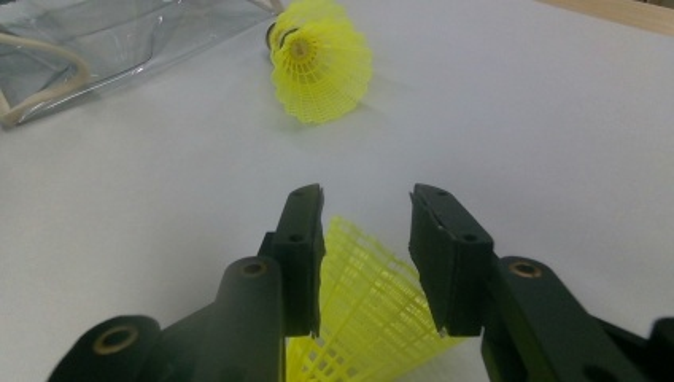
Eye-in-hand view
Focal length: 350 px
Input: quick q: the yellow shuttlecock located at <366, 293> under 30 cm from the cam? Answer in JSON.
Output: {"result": true}
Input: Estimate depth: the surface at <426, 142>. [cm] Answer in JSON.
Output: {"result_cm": 21.5}
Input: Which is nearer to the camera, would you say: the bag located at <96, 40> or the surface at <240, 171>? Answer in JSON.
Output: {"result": "surface at <240, 171>"}
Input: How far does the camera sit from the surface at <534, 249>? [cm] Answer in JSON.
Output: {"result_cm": 16.6}
